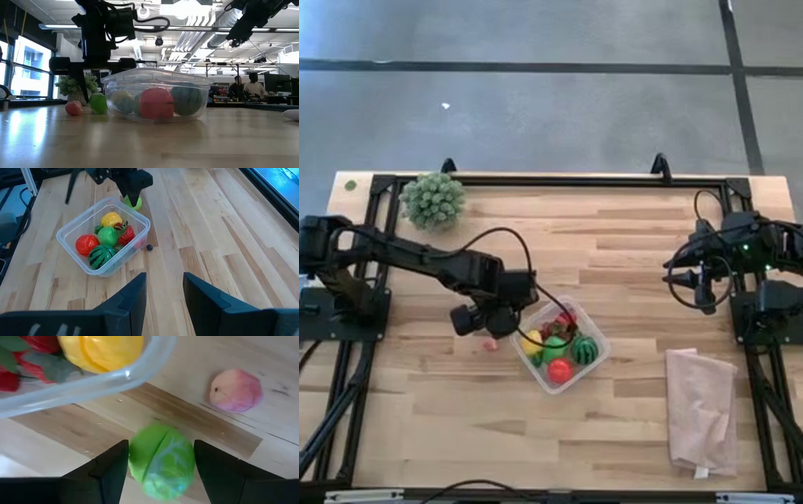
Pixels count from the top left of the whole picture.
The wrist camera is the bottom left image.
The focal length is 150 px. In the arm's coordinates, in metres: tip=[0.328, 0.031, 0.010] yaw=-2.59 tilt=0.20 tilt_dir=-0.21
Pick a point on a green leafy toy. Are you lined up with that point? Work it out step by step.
Green leafy toy: pixel (160, 462)
Going straight down, the gripper lands at: (164, 447)
Error right in the picture ≈ -0.001 m
Error up in the picture ≈ 0.001 m
Picture right, in the arm's axes = (cos(yaw), sin(yaw)) = (cos(-2.59), sin(-2.59)) = (-0.852, -0.524)
Picture up, in the arm's axes = (-sin(yaw), cos(yaw)) = (0.524, -0.852)
Move = error right · picture right + error up · picture up = -0.001 · (-0.852, -0.524) + 0.001 · (0.524, -0.852) = (0.001, 0.000) m
New position = tip + move = (0.328, 0.031) + (0.001, 0.000) = (0.329, 0.031) m
Distance to move = √(0.001² + 0.000²) = 0.001 m
Lined up (within 0.02 m)? 0.001 < 0.02, so yes
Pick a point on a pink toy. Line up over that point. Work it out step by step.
Pink toy: pixel (235, 389)
Going straight down, the gripper lands at: (164, 447)
Error right in the picture ≈ 0.044 m
Error up in the picture ≈ 0.041 m
Picture right, in the arm's axes = (cos(yaw), sin(yaw)) = (cos(-2.59), sin(-2.59)) = (-0.852, -0.524)
Picture up, in the arm's axes = (-sin(yaw), cos(yaw)) = (0.524, -0.852)
Move = error right · picture right + error up · picture up = 0.044 · (-0.852, -0.524) + 0.041 · (0.524, -0.852) = (-0.016, -0.058) m
New position = tip + move = (0.328, 0.031) + (-0.016, -0.058) = (0.312, -0.027) m
Distance to move = √((-0.016)² + (-0.058)²) = 0.060 m
Lined up before moving (within 0.02 m)? 0.060 ≥ 0.02, so no
